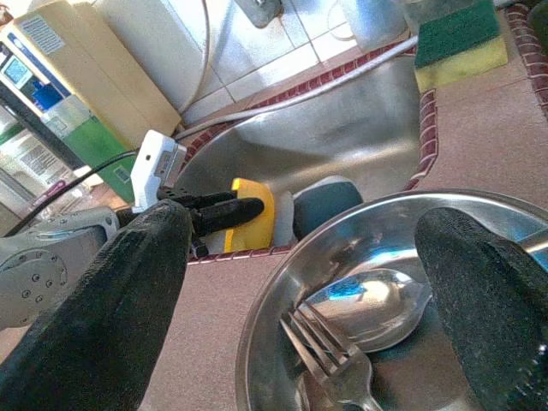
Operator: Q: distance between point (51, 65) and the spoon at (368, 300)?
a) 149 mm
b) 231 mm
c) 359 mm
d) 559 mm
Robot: d)
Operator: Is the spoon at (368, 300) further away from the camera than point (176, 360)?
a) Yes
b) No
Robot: b)
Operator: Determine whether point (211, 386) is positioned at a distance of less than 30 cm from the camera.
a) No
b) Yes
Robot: b)
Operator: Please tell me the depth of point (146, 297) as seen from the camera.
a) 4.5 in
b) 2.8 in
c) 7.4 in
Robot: b)
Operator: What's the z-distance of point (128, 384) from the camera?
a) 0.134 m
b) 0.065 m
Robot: b)
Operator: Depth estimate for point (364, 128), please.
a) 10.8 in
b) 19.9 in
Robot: b)
